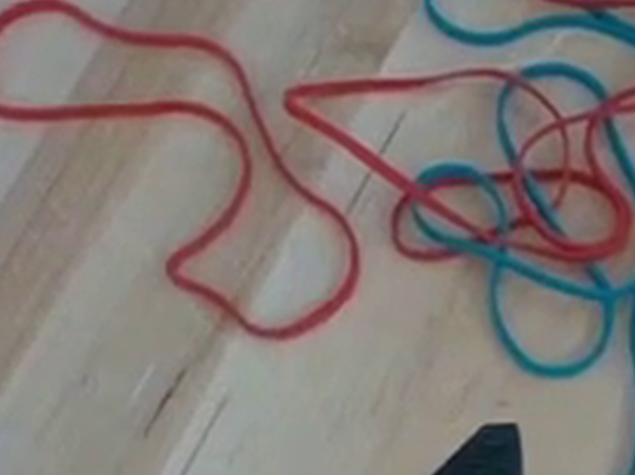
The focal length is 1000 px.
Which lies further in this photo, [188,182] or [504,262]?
[188,182]

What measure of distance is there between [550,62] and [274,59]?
0.076m

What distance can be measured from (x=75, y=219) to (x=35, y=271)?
16 millimetres

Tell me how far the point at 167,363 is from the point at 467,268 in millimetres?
77

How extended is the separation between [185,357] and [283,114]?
0.234 ft

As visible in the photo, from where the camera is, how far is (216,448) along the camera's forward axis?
0.787 ft

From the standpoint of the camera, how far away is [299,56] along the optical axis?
0.287 metres

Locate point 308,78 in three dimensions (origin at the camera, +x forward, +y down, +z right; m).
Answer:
(0.284, -0.043, -0.001)

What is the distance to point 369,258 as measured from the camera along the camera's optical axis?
0.843 ft

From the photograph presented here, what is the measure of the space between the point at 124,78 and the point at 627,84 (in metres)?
0.138

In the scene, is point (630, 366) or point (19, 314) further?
point (19, 314)

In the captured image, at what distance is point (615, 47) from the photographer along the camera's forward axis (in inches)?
10.93

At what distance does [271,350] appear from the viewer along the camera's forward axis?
24.9 cm

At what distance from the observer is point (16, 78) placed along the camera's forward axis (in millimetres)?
293

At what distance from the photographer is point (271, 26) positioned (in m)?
0.293

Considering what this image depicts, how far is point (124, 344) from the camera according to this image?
25.4 centimetres

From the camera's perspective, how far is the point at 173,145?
0.278 m

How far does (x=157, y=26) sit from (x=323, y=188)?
0.071 meters

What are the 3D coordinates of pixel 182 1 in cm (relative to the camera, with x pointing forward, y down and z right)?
(30.0, -6.6, -3.6)

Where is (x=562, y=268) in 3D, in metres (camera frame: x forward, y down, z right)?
(0.250, 0.008, 0.063)

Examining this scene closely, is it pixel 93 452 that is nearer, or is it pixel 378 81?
pixel 93 452
